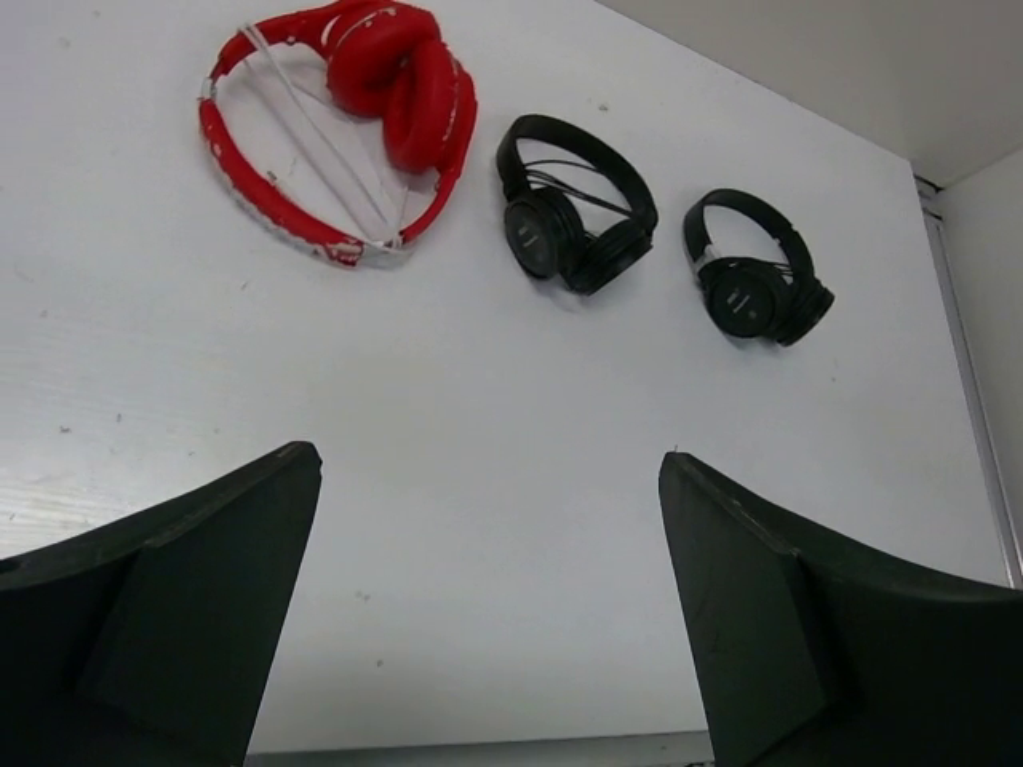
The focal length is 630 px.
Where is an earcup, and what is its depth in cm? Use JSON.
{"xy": [624, 243], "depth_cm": 48.1}
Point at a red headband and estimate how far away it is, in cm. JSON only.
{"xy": [371, 43], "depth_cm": 42.2}
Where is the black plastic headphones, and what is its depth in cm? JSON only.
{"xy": [758, 299], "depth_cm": 55.1}
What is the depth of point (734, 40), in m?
0.71
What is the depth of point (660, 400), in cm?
53.3
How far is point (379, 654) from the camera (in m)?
0.38
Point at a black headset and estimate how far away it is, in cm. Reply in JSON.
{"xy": [552, 243], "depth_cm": 45.4}
